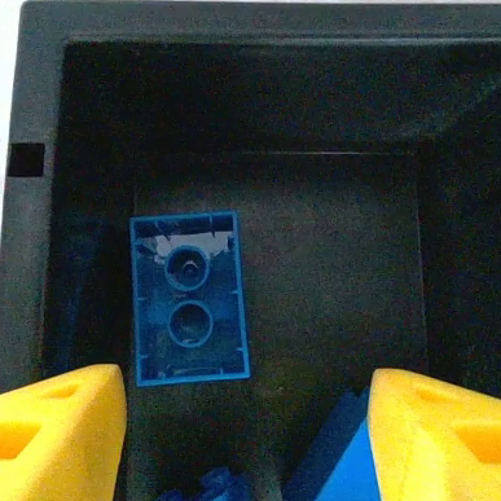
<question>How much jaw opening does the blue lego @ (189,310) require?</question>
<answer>~0.031 meters</answer>
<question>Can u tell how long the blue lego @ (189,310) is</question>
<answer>~0.046 meters</answer>
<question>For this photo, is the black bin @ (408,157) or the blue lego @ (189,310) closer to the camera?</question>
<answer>The blue lego</answer>
